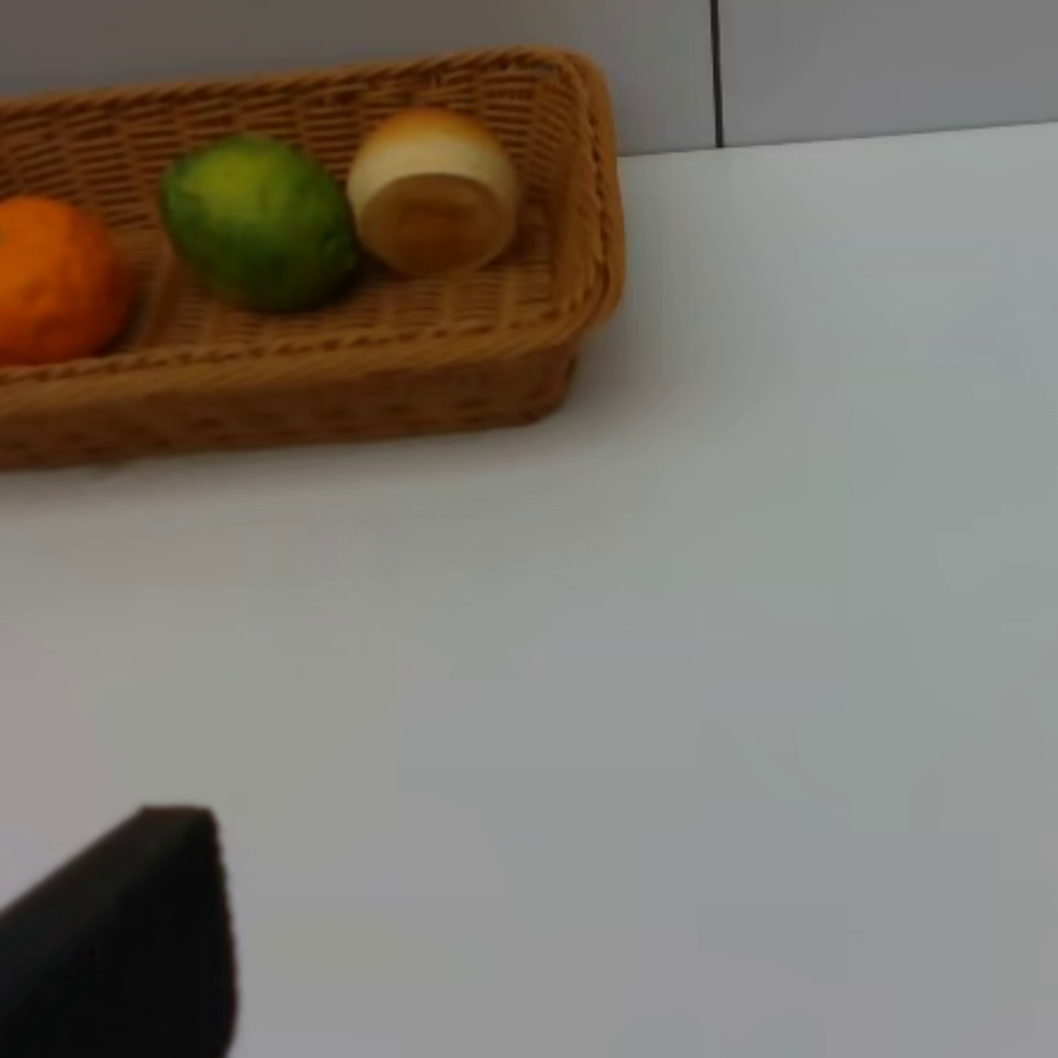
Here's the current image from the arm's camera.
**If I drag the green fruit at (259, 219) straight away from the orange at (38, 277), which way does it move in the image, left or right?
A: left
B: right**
B

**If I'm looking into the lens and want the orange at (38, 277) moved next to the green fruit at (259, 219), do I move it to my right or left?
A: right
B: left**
B

